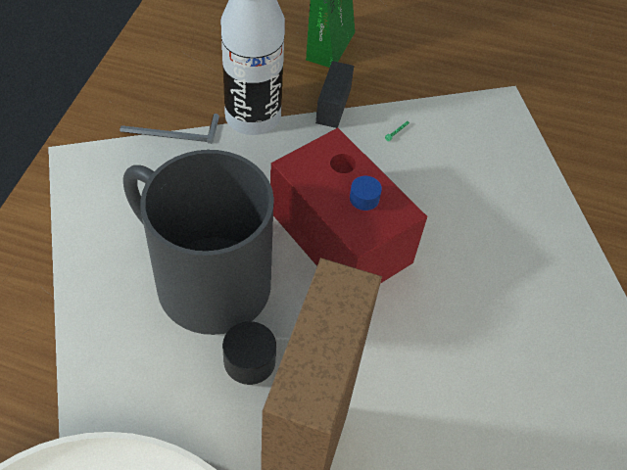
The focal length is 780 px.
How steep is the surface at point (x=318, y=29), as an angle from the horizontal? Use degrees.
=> about 90°
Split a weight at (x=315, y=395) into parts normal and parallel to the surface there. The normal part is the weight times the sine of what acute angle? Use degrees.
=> about 90°
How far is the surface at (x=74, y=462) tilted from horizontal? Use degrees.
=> about 37°
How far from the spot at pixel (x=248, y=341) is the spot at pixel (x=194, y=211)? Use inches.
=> about 4.0 inches
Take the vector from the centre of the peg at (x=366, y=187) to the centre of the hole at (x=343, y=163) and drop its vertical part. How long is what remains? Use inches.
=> about 1.3 inches
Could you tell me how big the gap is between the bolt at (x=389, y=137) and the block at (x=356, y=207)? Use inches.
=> about 2.4 inches
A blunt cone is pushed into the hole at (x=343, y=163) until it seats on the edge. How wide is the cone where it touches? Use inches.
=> about 0.7 inches
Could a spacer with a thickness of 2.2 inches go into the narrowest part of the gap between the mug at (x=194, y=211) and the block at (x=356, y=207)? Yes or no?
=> no
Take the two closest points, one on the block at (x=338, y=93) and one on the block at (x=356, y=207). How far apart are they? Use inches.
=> about 2.1 inches
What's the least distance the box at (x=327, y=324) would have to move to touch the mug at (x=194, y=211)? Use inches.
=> about 2.7 inches
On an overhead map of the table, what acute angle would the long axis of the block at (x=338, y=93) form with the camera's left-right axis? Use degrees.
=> about 75°
